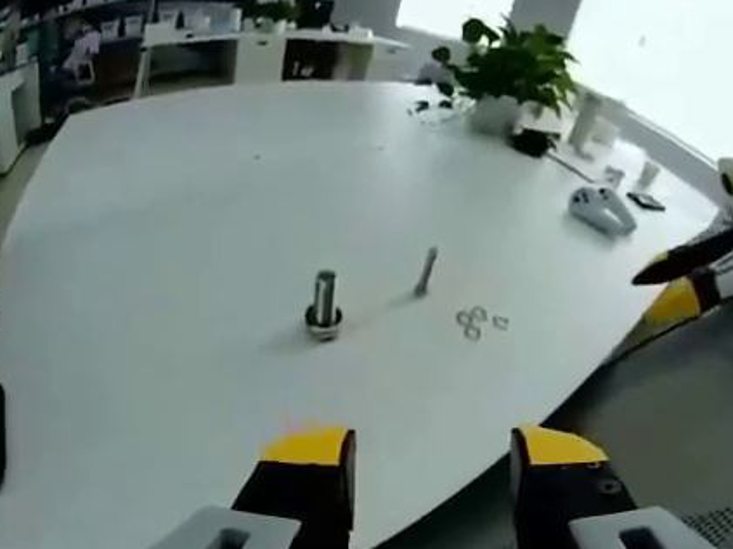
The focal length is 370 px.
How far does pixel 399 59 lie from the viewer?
3.346m

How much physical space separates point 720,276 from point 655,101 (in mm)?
2654

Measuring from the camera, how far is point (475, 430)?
0.288 m

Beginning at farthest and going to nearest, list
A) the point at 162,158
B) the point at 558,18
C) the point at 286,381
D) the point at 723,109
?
the point at 558,18, the point at 723,109, the point at 162,158, the point at 286,381

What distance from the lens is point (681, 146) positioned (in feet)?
5.510

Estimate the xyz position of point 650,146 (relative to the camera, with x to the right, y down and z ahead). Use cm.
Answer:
(194.1, -91.3, 187.3)

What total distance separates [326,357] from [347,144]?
0.518 m

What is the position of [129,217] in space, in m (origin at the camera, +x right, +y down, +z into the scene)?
(-0.347, -0.078, 0.445)

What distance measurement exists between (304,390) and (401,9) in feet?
15.388

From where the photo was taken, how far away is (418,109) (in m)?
0.848

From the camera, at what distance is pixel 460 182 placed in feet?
2.173

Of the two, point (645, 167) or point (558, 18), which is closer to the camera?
point (645, 167)

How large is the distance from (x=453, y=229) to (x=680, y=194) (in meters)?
1.291

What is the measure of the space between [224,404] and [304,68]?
4.223 meters

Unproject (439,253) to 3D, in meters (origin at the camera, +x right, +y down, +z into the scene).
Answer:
(0.096, -0.027, 0.476)

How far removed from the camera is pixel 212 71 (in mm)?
4246

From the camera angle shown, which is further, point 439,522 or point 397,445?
point 397,445

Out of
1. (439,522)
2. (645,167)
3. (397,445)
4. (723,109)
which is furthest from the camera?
(723,109)

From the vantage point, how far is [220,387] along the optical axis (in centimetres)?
29.0

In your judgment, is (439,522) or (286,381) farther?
(286,381)

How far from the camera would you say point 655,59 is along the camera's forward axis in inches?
64.70

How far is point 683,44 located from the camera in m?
1.410

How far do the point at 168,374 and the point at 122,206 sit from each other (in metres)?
0.320
